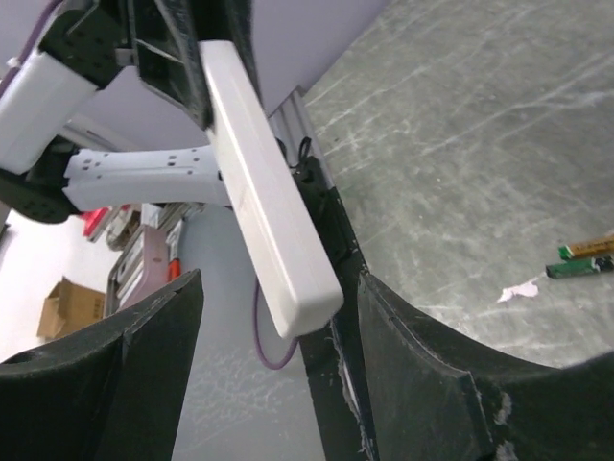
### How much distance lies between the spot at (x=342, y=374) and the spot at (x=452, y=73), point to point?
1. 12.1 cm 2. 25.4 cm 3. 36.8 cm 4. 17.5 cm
3. 36.8 cm

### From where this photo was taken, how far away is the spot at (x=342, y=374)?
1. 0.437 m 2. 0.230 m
1. 0.437 m

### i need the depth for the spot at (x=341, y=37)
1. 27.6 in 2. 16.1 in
1. 27.6 in

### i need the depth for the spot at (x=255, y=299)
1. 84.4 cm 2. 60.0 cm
2. 60.0 cm

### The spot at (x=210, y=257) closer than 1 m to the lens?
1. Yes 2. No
1. Yes

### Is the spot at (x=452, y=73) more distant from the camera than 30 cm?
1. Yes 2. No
1. Yes

